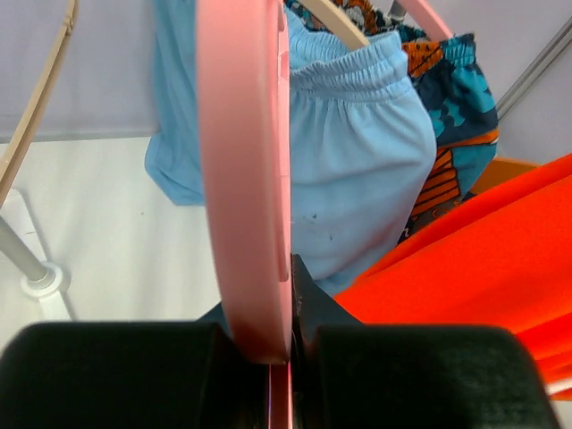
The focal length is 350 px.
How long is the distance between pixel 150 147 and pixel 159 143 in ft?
0.071

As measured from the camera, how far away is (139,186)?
0.654m

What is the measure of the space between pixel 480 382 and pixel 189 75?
512mm

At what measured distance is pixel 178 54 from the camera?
1.547 ft

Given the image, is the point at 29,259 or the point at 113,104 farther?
the point at 113,104

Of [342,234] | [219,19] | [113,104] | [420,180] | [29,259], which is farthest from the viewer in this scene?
[113,104]

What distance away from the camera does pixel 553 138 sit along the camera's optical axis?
31.96 inches

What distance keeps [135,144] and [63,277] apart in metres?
0.302

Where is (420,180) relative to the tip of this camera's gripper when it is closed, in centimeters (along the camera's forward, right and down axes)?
(15.0, 11.7, -5.1)

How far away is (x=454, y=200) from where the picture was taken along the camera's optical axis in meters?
0.370

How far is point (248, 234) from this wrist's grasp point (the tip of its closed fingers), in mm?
92

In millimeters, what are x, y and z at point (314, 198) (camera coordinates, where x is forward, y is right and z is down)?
(403, 31, -22)

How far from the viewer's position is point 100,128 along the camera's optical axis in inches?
27.51

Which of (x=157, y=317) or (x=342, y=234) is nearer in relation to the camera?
(x=342, y=234)

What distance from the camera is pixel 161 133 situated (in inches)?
28.05

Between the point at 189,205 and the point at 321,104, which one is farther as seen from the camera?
the point at 189,205

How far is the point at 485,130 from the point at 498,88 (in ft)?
2.375

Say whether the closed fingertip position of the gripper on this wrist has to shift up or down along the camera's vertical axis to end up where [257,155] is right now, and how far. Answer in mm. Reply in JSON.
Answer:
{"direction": "up", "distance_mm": 29}

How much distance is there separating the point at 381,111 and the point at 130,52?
49.3cm

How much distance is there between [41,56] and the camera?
1.827ft

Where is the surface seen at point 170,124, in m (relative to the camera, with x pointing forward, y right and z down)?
(0.645, -0.218, -0.173)

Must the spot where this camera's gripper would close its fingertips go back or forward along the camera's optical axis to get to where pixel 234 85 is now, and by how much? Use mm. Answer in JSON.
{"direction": "back", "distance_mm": 98}

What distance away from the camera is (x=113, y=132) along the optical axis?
0.707 meters

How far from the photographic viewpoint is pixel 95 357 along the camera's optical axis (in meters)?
0.032

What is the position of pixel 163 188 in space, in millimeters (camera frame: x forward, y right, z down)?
(656, -234, -56)

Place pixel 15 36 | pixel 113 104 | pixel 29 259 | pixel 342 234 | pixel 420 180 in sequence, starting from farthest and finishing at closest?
pixel 113 104 > pixel 15 36 > pixel 29 259 > pixel 342 234 > pixel 420 180

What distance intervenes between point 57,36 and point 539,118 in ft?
3.333
